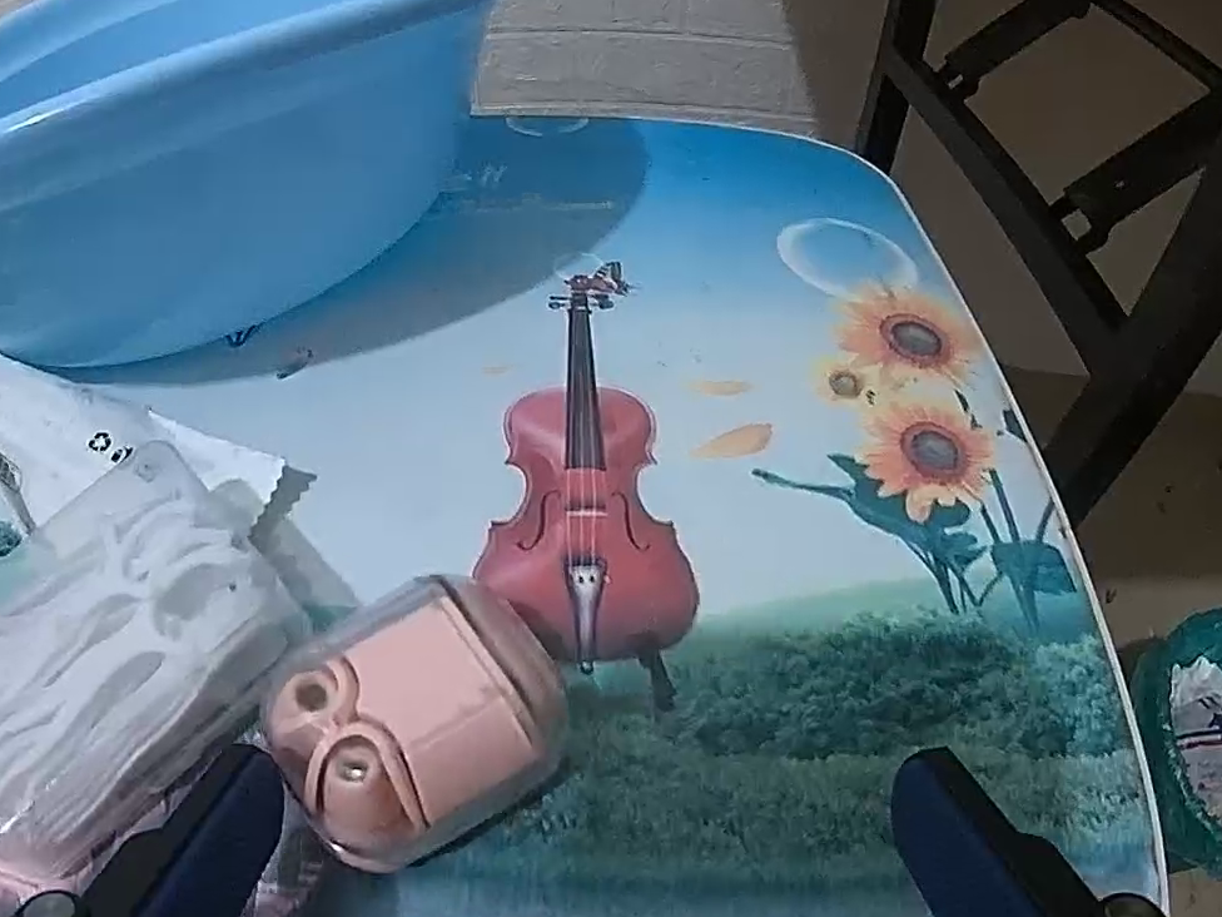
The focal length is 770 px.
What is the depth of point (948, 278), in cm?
23.1
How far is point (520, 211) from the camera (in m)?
0.242
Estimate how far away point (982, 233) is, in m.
0.734
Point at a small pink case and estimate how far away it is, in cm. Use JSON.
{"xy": [418, 719], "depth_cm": 11.0}
